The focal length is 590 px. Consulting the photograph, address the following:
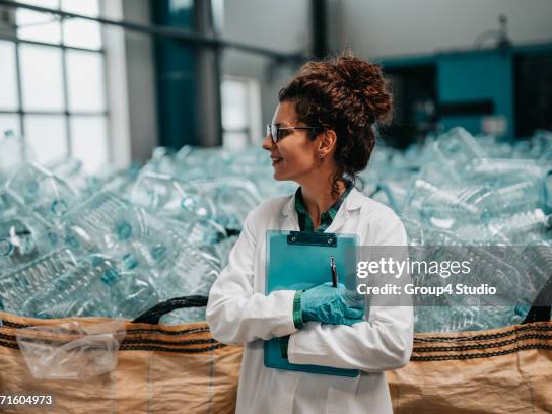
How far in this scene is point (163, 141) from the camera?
9.32 metres

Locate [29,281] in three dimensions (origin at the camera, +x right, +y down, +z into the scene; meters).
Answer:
(-0.82, 0.25, 1.98)

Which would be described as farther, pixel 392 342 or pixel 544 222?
pixel 544 222

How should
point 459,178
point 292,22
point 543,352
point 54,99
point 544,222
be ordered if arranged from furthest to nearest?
point 292,22 → point 54,99 → point 459,178 → point 544,222 → point 543,352

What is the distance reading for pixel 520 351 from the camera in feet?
4.60

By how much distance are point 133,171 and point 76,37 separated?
5024 millimetres

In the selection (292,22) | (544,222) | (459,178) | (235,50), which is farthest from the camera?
(292,22)

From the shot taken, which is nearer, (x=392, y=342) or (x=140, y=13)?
(x=392, y=342)

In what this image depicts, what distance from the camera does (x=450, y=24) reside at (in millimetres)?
11210

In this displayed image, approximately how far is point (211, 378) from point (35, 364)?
445mm

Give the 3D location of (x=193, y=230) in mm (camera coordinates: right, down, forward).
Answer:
(-299, 86, 2140)

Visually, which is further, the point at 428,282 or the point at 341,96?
the point at 428,282

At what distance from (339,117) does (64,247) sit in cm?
130

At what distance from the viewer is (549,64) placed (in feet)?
28.5

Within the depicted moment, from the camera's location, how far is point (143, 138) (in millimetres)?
9055

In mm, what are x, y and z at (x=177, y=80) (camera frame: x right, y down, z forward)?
(-1521, -1943, 9114)

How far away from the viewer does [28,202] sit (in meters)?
2.55

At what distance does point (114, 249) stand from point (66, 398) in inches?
26.7

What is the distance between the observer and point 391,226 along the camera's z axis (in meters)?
1.15

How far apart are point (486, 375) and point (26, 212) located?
1.80 metres

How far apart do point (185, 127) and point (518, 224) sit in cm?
766

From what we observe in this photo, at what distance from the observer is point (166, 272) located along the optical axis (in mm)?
1895

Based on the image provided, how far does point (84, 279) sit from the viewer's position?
6.19 feet
